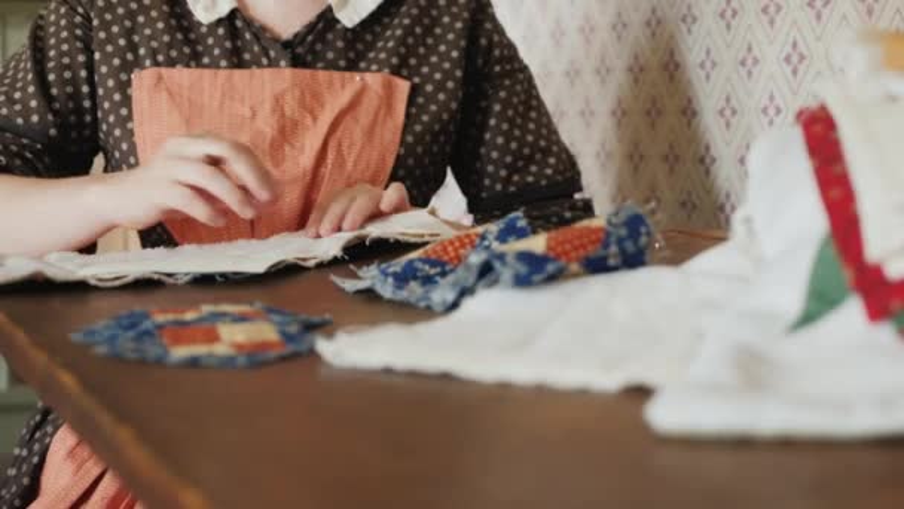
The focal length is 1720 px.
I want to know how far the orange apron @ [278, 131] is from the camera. 1.75 m
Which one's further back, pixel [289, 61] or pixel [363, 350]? Pixel [289, 61]
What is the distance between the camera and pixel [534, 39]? 2.42 m
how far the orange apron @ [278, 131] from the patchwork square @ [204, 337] 0.68 m
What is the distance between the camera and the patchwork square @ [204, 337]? 1.09 m
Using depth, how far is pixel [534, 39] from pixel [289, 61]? 0.68 m
